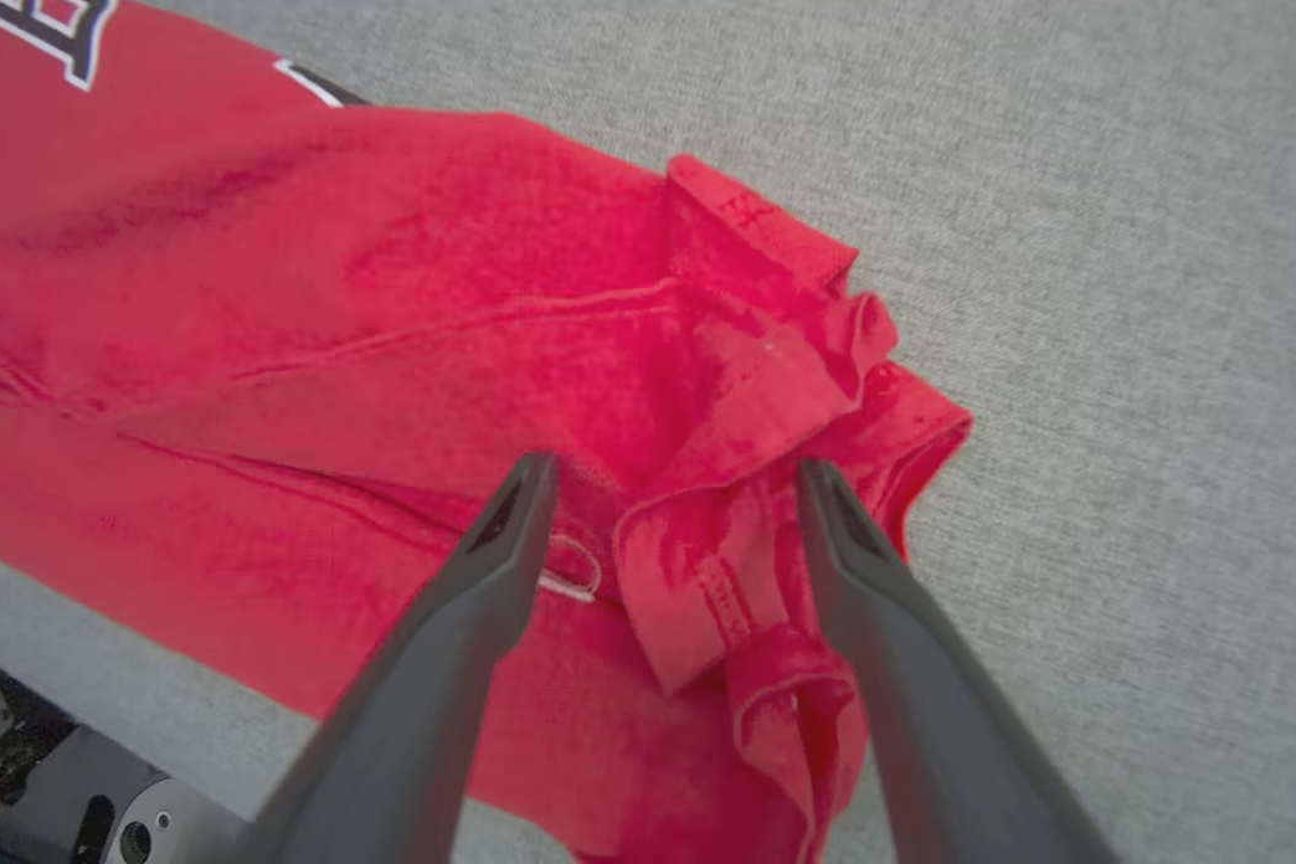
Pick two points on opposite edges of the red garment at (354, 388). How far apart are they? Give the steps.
Actual size ≈ 14.2 cm
Endpoints: (259, 689), (441, 114)
Size in pixels = √((441 − 259)² + (689 − 114)²) = 603 px
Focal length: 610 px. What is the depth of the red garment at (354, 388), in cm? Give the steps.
Distance from the camera = focal length × actual size / size in pixels = 610 × 14.2 / 603 = 14.4 cm
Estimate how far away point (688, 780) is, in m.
0.12
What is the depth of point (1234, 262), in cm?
12.1
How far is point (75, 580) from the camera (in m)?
0.15
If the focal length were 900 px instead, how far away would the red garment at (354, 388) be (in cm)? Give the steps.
Distance from the camera = focal length × actual size / size in pixels = 900 × 14.2 / 603 = 21.2 cm
